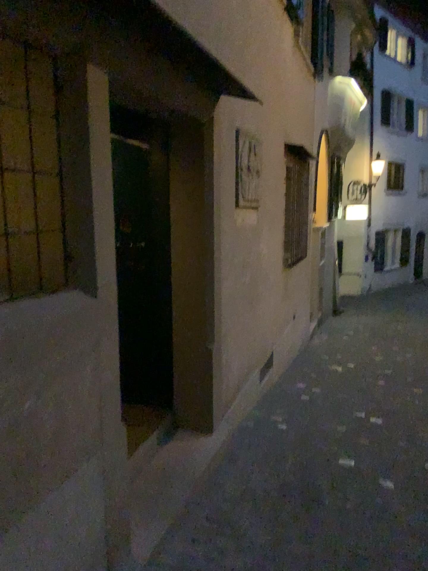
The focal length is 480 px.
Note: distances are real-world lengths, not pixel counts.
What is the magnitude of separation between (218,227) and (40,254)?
5.52 feet

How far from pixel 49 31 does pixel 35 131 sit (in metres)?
0.34

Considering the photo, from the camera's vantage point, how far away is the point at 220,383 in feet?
11.4

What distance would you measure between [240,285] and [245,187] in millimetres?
813

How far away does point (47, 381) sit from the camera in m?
1.56

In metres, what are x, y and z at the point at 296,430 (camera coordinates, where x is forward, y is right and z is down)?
(4.07, 0.71, 1.30)

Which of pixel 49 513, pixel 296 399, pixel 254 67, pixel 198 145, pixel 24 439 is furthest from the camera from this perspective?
pixel 296 399

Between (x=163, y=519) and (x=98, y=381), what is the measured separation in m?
1.06

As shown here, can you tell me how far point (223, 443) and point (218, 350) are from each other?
2.20 feet

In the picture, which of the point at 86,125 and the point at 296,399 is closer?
the point at 86,125

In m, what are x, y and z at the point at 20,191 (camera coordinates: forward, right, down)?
(1.74, -0.70, -0.32)

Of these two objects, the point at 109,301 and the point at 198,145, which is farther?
the point at 198,145

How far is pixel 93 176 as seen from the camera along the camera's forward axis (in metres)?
1.75

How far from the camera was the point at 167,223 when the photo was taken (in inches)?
125

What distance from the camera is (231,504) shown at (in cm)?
276

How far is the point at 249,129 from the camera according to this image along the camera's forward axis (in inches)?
155

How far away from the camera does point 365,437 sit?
157 inches

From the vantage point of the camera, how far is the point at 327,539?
2461 millimetres

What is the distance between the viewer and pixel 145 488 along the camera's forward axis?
2750 mm

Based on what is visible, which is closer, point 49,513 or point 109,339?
point 49,513

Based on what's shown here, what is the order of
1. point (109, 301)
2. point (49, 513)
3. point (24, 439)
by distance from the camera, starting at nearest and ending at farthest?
point (24, 439) → point (49, 513) → point (109, 301)

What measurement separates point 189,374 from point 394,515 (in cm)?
151

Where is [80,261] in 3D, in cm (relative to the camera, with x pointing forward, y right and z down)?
(177, -50, -7)
